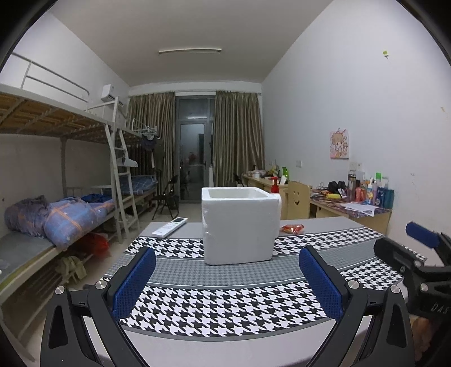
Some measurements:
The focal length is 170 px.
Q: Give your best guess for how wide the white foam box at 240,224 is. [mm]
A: 181
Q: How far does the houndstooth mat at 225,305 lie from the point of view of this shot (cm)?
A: 26.0
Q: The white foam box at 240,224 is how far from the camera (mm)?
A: 379
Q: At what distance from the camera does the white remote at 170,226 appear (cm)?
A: 58.2
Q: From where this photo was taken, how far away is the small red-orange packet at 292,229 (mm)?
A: 574
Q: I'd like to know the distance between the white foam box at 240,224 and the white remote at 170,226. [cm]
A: 30.9
